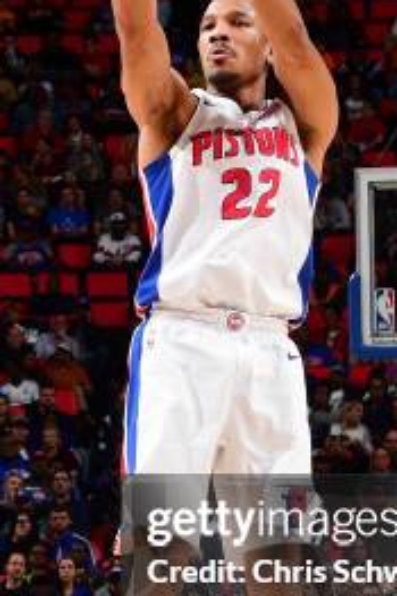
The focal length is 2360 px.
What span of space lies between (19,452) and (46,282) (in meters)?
3.47

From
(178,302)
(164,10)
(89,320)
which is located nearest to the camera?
(178,302)

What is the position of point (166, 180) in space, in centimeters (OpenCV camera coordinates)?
(-10, -38, 763)

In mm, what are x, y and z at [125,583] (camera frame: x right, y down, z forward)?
(-231, 908, 7514)

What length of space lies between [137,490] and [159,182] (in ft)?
3.31

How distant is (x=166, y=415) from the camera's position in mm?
7398

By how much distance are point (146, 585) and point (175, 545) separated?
0.16m

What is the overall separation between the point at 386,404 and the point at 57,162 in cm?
612

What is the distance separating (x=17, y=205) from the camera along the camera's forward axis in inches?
939

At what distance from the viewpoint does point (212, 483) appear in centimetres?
743

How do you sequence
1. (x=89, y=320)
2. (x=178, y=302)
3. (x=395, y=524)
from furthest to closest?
(x=89, y=320)
(x=395, y=524)
(x=178, y=302)

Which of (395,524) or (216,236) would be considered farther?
(395,524)

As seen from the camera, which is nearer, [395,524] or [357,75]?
[395,524]

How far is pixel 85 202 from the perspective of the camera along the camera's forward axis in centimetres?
2394

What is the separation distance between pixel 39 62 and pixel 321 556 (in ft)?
40.6

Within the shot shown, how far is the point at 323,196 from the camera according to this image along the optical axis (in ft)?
77.5

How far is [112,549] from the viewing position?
63.5ft

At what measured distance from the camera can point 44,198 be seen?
23964mm

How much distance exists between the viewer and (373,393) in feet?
65.2

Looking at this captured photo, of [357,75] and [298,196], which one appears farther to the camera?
[357,75]

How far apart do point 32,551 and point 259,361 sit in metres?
10.5

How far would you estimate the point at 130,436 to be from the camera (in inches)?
296

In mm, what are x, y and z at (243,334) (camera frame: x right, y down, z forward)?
(145, 116, 7533)
